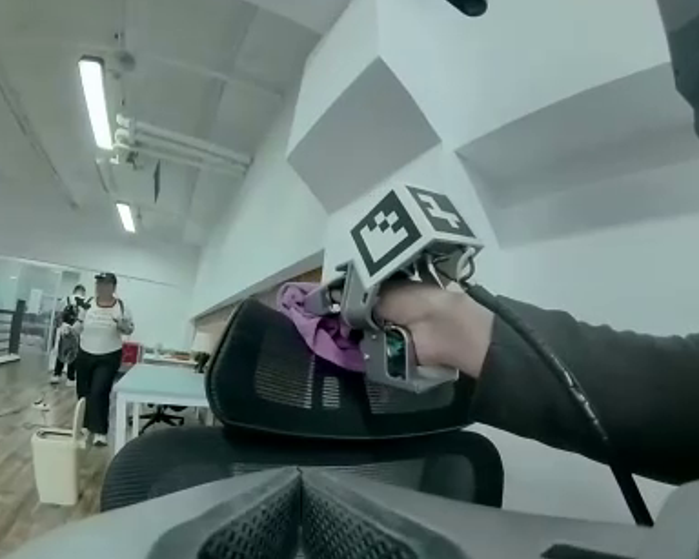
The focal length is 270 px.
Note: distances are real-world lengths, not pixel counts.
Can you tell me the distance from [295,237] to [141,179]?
298.7 cm

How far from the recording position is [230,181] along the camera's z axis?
122.67 inches

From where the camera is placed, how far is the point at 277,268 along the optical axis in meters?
1.291

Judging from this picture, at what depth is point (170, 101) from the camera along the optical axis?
214.6 centimetres

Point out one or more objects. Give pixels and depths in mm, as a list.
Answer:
- headrest (315,394): 286 mm

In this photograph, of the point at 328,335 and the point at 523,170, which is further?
the point at 523,170

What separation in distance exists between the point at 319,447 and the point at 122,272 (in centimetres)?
511.8

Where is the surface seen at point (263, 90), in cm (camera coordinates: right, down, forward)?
(-65.4, -163.8, 208.6)

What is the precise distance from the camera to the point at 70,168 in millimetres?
2614

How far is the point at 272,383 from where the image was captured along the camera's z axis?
10.17 inches

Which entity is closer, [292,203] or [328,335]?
[328,335]

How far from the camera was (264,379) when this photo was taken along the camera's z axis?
0.254 m

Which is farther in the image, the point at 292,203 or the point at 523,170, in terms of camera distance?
the point at 292,203

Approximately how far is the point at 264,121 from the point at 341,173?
220.8cm

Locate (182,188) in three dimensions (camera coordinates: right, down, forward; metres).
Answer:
(-2.158, -1.314, 3.239)

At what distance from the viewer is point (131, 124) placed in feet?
6.284

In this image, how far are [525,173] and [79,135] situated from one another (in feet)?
13.316

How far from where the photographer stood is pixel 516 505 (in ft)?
1.191
